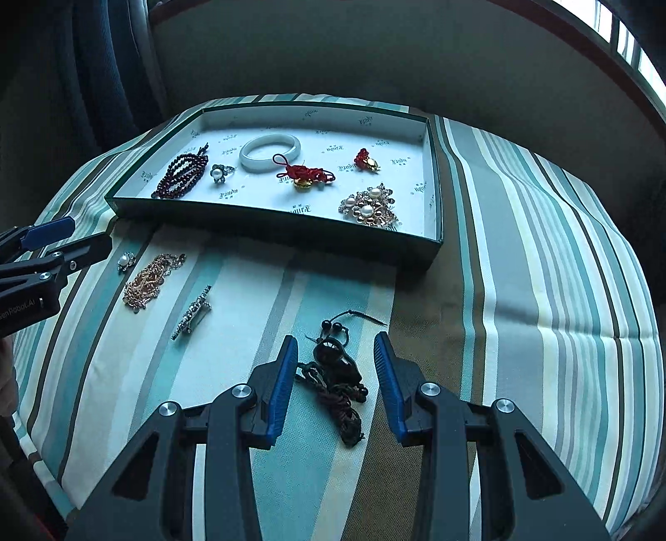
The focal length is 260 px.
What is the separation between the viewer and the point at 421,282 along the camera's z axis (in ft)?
0.557

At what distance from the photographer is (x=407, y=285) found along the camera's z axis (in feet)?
0.552

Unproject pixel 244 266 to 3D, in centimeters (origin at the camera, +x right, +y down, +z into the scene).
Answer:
(-6.6, -0.9, 17.6)

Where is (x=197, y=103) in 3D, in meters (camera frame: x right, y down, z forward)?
(-0.496, -0.624, 0.641)

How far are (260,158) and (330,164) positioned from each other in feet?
0.263

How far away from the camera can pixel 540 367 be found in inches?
5.20

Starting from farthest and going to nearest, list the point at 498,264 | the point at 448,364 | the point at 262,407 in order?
the point at 498,264
the point at 448,364
the point at 262,407

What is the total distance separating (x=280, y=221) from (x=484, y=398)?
0.576ft

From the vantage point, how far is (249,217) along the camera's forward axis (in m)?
0.166

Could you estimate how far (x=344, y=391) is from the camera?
12.4 cm

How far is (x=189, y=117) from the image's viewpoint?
270 millimetres

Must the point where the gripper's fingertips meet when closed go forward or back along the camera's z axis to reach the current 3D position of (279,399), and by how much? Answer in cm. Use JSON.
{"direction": "back", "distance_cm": 5.4}

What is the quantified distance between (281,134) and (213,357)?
10.02 inches

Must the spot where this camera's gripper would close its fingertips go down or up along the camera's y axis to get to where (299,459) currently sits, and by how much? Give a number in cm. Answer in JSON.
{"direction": "down", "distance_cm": 6.1}

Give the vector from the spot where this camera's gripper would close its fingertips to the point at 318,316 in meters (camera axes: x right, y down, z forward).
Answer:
(-0.013, -0.013, 0.028)

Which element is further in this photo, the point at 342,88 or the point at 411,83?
the point at 342,88

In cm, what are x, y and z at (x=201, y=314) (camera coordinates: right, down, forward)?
(-9.2, 2.4, 15.4)

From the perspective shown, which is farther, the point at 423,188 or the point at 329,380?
the point at 423,188

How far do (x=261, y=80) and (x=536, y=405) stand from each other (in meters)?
0.896

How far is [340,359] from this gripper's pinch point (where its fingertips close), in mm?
7

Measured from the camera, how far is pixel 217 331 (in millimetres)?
150

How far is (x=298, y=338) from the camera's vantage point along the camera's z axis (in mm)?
149

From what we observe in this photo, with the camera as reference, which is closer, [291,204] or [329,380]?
[329,380]

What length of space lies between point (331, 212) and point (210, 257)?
0.104 m

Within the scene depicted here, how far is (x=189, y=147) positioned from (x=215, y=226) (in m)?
0.206

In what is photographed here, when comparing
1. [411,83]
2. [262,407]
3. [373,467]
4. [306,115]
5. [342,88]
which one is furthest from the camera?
[342,88]

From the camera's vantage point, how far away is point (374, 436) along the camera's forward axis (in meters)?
0.119
